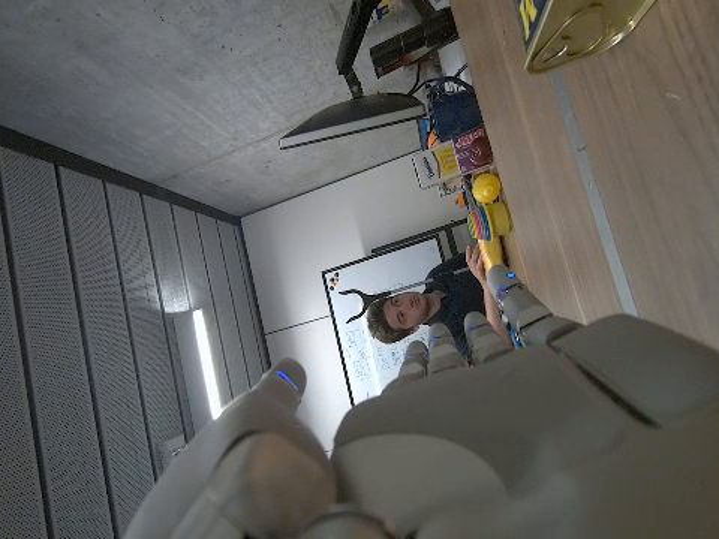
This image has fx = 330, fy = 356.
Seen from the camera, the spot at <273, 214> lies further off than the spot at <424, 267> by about 2.6 feet.
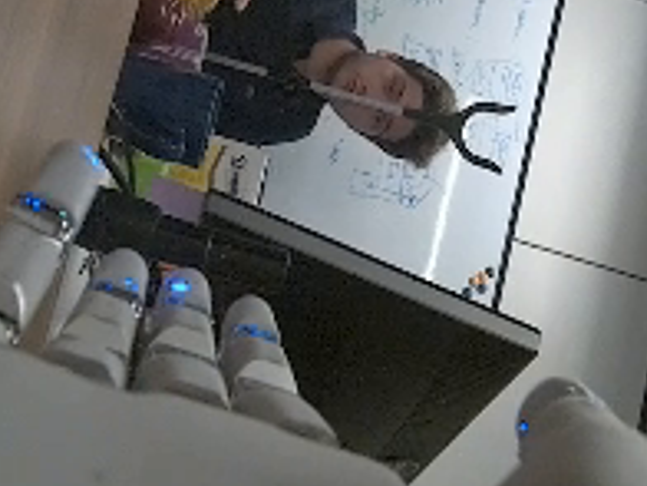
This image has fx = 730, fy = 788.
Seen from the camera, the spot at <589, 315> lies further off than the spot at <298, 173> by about 1.1 feet.
